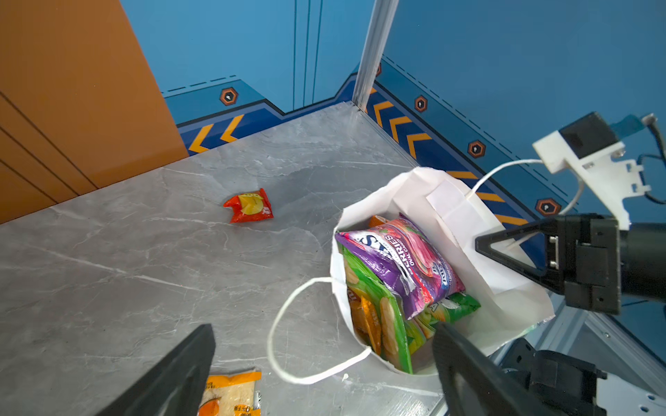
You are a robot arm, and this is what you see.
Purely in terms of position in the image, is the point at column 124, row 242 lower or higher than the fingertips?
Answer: higher
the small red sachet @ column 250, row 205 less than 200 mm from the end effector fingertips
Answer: no
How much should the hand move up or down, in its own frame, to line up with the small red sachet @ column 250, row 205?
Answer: 143 mm down
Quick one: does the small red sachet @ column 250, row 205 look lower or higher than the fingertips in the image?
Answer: higher
